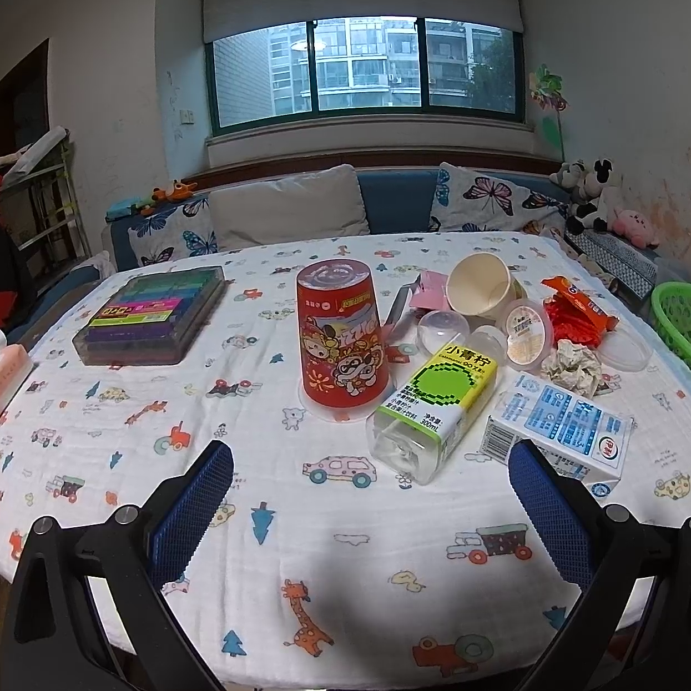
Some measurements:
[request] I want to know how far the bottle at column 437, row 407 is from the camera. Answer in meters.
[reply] The bottle at column 437, row 407 sits about 0.229 m away.
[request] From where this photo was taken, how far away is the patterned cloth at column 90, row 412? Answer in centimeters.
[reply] It's about 28.9 cm away.
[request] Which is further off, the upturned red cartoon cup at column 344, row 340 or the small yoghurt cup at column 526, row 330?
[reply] It's the small yoghurt cup.
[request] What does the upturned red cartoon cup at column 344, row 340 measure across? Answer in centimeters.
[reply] Looks like 6.7 cm.
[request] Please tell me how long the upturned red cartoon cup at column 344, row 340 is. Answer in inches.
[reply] 5.3 in end to end.
